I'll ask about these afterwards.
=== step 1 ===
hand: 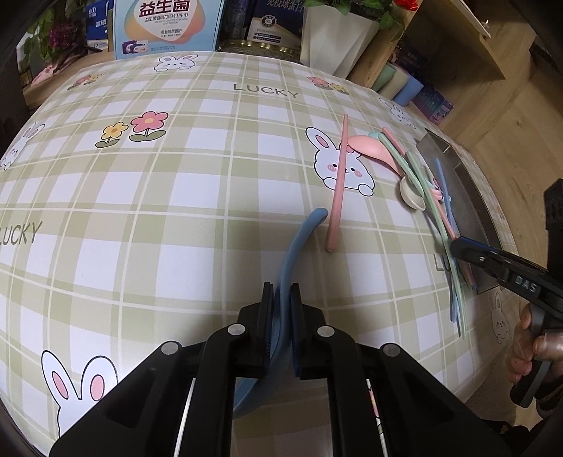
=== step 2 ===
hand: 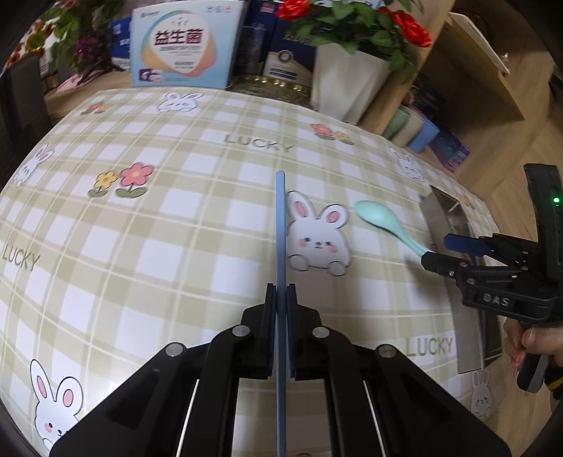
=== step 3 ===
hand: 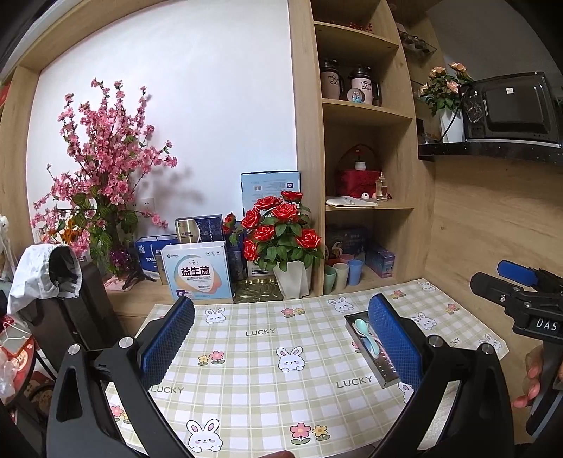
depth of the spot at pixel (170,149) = 95.1 cm
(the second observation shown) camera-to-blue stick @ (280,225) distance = 16.1 cm
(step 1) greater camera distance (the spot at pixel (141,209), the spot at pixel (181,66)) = The spot at pixel (181,66)
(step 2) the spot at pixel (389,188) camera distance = 30.1 cm
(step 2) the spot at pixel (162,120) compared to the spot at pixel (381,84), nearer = The spot at pixel (162,120)
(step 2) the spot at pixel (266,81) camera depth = 51.1 cm
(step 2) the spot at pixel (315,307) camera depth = 17.0 cm
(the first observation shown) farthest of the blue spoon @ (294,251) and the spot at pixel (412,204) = The spot at pixel (412,204)
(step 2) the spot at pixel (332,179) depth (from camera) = 26.9 cm
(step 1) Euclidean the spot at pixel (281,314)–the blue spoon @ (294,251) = 4.4 cm
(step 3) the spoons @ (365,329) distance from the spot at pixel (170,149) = 115.4 cm
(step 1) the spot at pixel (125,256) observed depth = 11.3 cm
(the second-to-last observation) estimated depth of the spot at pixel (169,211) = 18.3 cm
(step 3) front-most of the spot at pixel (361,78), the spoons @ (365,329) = The spoons @ (365,329)
